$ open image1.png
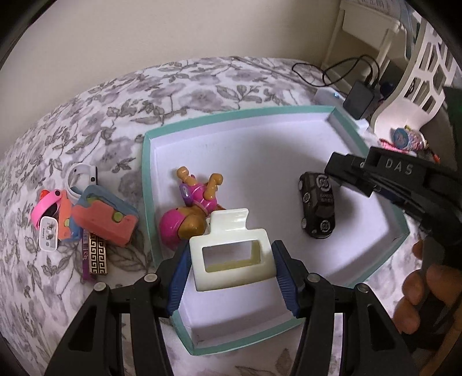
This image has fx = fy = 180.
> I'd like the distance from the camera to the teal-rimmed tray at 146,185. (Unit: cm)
About 15.7cm
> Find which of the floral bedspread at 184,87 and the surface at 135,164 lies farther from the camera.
The floral bedspread at 184,87
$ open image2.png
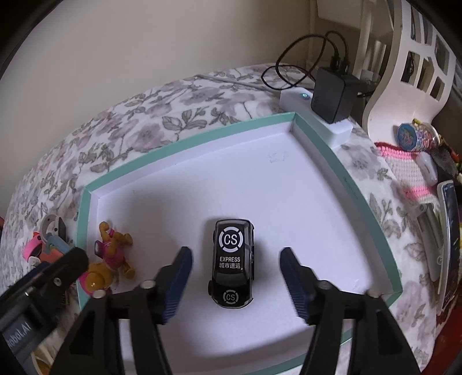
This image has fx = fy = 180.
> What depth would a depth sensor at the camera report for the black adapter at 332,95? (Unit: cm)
About 14.9cm
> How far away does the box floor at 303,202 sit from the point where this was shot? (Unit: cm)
About 16.6cm
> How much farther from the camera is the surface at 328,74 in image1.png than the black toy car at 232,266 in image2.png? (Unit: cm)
26.5cm
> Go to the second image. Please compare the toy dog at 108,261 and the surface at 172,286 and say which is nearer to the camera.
The surface at 172,286
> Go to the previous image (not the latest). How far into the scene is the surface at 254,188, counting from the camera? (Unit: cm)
About 18.8cm
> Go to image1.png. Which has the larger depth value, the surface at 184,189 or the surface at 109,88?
The surface at 109,88
